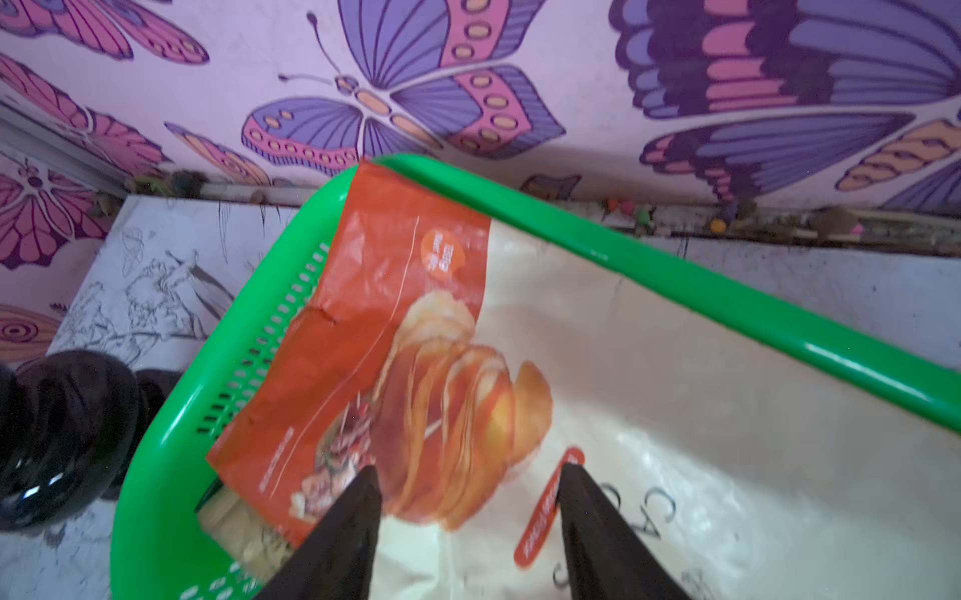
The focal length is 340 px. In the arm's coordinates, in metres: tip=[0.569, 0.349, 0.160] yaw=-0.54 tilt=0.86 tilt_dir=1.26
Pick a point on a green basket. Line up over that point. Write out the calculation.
Green basket: pixel (168, 563)
Where the gripper would land: (506, 469)
Offset right in the picture ≈ -0.174 m
Offset up in the picture ≈ -0.046 m
Picture right, in the arm's axes = (cos(yaw), sin(yaw)) = (cos(-0.54), sin(-0.54)) = (0.858, -0.514)
Picture up, in the arm's axes = (-sin(yaw), cos(yaw)) = (0.514, 0.858)
Move = offset right · picture right + offset up · picture up = -0.174 · (0.858, -0.514) + (-0.046) · (0.514, 0.858) = (-0.173, 0.050) m
New position = tip + move = (0.569, 0.349) + (-0.173, 0.050) = (0.396, 0.399) m
Distance to move = √((-0.173)² + 0.050²) = 0.180 m
Lined up to begin with (within 0.02 m)? 0.180 ≥ 0.02, so no
